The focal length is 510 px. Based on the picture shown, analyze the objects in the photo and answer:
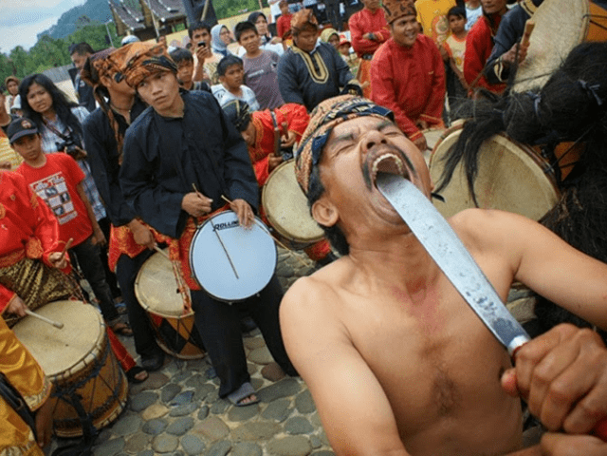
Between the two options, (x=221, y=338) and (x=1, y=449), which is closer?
(x=1, y=449)

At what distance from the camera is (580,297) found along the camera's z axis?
61.5 inches

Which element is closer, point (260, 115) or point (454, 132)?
point (454, 132)

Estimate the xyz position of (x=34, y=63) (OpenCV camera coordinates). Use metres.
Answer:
(-30.27, -18.53, 56.39)

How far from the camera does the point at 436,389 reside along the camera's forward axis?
167 cm

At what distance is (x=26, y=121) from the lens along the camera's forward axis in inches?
188

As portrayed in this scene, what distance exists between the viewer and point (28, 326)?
142 inches

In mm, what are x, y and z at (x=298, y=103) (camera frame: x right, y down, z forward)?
(-63, -1472, 5997)

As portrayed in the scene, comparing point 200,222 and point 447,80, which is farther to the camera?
point 447,80

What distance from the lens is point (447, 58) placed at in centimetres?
733

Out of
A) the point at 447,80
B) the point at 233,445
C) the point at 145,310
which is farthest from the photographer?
the point at 447,80

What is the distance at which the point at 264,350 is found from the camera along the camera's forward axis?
461cm

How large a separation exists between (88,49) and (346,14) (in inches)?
496

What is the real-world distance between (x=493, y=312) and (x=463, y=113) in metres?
1.54

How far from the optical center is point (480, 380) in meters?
1.68

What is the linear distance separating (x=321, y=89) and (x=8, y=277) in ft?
13.0

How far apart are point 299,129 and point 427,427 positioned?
14.1ft

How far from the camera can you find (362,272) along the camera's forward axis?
72.2 inches

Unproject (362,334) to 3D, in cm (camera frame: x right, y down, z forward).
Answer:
(19, 35, 168)

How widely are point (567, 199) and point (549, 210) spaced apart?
12 cm

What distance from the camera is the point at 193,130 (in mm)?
3647

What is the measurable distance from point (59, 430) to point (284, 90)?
4.24 meters

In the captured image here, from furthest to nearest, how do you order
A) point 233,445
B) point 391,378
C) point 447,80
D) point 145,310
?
1. point 447,80
2. point 145,310
3. point 233,445
4. point 391,378
